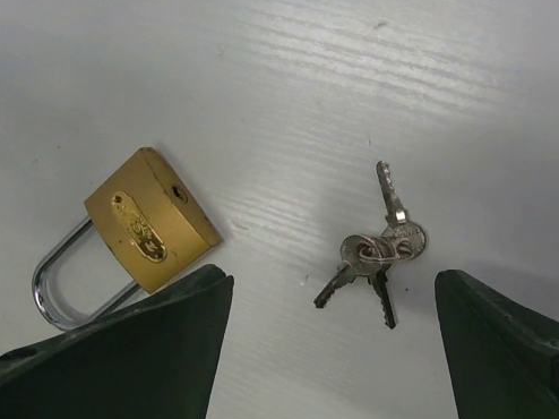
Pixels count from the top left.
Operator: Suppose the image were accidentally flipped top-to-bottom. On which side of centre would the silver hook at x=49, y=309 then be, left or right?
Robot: Left.
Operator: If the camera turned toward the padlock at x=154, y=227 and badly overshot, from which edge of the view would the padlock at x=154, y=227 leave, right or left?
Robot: Right.
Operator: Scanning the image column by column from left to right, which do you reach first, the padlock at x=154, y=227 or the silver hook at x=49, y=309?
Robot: The silver hook.
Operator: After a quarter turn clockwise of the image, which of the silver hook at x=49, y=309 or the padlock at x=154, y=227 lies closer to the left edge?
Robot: The silver hook.
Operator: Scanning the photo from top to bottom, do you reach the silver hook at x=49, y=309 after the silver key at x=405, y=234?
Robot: Yes.
